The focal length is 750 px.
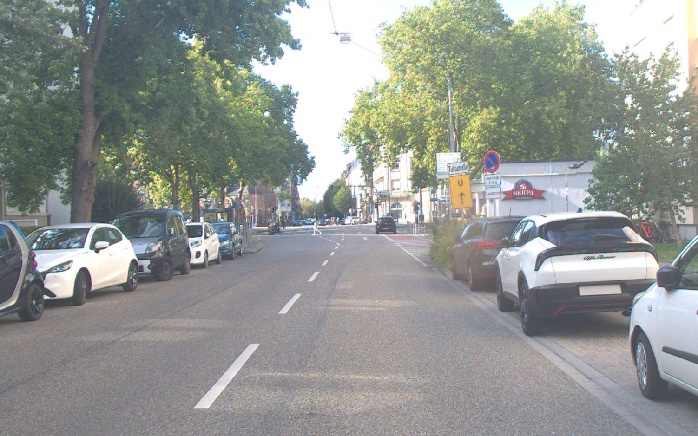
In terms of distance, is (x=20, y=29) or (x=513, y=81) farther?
(x=513, y=81)

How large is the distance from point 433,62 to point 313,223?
16023mm

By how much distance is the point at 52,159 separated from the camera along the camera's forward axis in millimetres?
27801

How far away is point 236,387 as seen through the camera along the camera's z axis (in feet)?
22.6

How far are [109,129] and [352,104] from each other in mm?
35391

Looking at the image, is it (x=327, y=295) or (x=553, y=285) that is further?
(x=327, y=295)

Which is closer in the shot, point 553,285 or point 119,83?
point 553,285

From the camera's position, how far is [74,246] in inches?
579

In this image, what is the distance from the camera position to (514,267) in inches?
432

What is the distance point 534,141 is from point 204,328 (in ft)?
154

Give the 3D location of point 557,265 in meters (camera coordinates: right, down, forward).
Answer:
(2.60, 0.57, 9.27)

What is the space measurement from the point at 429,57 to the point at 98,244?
133 ft

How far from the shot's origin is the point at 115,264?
1562cm

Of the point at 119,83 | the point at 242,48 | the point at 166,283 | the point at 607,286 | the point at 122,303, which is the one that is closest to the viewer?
the point at 607,286

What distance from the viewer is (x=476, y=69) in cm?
5333

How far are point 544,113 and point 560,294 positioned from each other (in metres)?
47.4

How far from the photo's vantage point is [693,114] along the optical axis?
896 inches

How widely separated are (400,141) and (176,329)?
45.0m

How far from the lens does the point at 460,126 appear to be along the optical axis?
195 feet

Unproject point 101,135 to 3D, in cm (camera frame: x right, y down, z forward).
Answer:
(-927, -295, 2857)

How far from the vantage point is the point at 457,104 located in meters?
52.9

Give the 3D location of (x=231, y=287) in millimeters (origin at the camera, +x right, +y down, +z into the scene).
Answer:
(-2684, 1503, 17263)

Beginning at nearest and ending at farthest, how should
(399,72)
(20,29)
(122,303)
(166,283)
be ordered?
(122,303) < (20,29) < (166,283) < (399,72)
